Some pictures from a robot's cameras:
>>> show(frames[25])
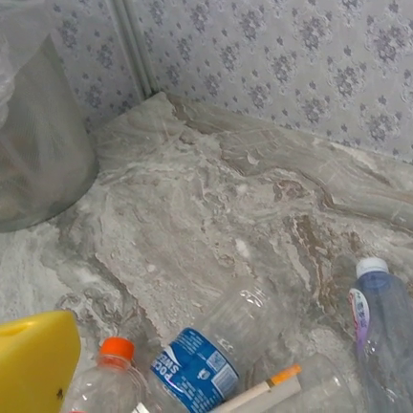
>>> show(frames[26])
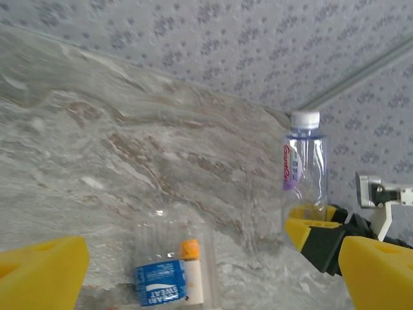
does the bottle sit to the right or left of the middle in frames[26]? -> Right
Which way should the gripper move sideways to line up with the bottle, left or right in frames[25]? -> Right
